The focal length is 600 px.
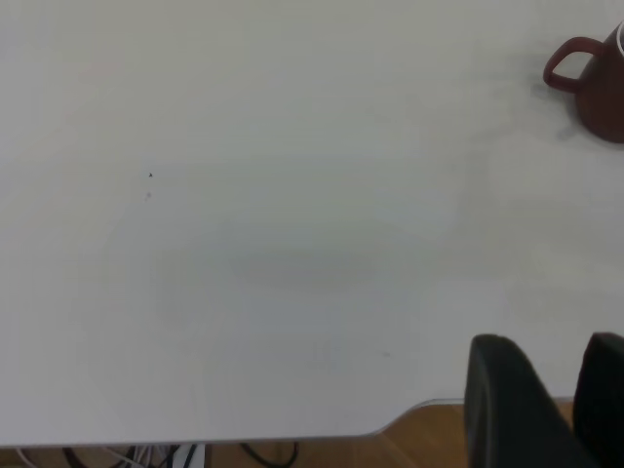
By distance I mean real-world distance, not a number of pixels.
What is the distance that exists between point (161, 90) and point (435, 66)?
11.00 inches

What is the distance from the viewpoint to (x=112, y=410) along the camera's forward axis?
46.7cm

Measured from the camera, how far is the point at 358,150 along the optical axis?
1.872ft

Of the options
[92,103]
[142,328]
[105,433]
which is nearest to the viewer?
[105,433]

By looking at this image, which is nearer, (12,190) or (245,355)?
(245,355)

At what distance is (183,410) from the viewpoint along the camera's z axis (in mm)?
466

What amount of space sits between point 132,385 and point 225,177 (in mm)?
202

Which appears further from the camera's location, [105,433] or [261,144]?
[261,144]

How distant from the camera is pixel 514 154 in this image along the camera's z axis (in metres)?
0.565

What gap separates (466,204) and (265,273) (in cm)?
19.2

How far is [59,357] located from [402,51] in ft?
1.437

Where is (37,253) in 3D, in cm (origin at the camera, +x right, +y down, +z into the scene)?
(-24.6, 1.1, 52.8)

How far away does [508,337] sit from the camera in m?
0.484

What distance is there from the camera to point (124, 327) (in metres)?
0.497

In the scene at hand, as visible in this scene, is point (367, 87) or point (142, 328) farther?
point (367, 87)

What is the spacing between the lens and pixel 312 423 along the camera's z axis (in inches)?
18.10

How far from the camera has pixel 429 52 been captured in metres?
0.624

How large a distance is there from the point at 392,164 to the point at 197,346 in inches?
9.58

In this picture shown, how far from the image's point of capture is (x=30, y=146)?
579 millimetres

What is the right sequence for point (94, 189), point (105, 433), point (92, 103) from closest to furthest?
point (105, 433), point (94, 189), point (92, 103)

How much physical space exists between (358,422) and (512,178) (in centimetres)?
26.4

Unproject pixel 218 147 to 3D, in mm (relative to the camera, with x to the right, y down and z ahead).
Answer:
(-96, -90, 575)

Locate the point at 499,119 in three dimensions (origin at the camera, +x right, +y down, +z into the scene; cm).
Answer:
(17.6, -11.8, 58.4)
